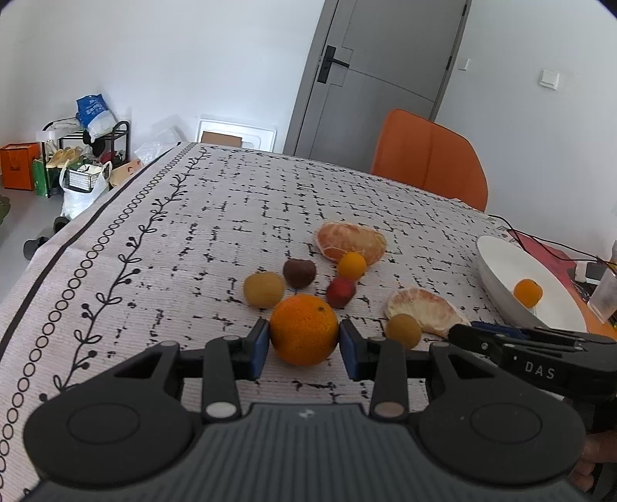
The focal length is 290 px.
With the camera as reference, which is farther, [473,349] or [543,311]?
[543,311]

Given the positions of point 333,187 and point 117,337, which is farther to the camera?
point 333,187

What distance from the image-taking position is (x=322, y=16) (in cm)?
117.4

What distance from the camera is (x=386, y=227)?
345 millimetres

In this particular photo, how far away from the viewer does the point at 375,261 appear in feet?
0.870

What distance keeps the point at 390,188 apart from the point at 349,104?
127.1 centimetres

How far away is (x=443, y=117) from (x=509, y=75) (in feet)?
1.912

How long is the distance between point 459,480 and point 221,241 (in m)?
0.235

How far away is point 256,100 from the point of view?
146.6 cm

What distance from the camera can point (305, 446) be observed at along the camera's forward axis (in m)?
0.049

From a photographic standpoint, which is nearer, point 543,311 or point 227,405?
point 227,405

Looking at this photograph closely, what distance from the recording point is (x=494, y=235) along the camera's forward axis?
485 millimetres

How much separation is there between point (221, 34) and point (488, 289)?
5.655 feet

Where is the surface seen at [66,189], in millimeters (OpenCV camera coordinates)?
(-1309, -375, 1124)

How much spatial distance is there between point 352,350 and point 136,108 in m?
1.900

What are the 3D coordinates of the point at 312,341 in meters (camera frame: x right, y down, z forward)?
(0.003, 0.040, 0.136)

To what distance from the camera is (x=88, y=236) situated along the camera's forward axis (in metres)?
0.196

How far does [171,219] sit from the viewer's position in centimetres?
24.7

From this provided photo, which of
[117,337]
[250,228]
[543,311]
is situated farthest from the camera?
[543,311]

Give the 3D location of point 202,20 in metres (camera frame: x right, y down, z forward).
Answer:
(-0.585, -1.339, 1.124)

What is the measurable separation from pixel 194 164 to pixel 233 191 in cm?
10.3

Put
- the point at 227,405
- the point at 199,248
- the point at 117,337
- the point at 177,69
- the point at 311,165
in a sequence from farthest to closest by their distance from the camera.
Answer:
the point at 177,69 > the point at 311,165 > the point at 199,248 > the point at 117,337 > the point at 227,405

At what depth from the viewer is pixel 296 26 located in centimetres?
121.5
